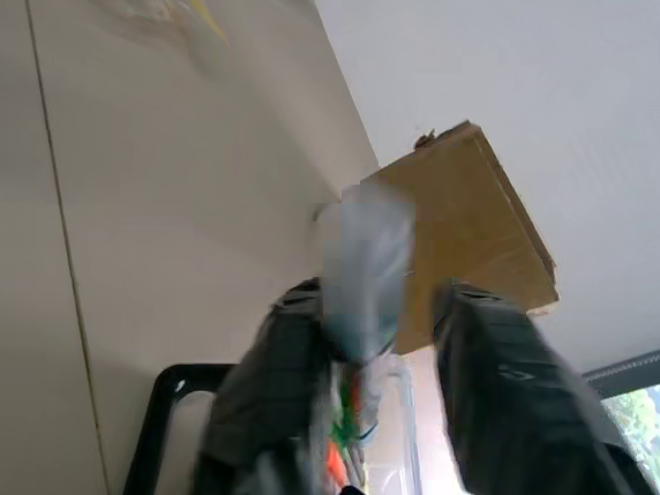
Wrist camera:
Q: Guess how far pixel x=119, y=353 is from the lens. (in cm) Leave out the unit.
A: 17.2
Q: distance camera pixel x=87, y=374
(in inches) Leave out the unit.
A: 6.3
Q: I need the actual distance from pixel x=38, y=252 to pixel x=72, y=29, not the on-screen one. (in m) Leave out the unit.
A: 0.134
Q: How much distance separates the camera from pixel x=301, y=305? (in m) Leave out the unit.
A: 0.077
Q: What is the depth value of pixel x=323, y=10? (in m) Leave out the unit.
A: 0.737
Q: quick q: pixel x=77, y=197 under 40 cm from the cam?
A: yes
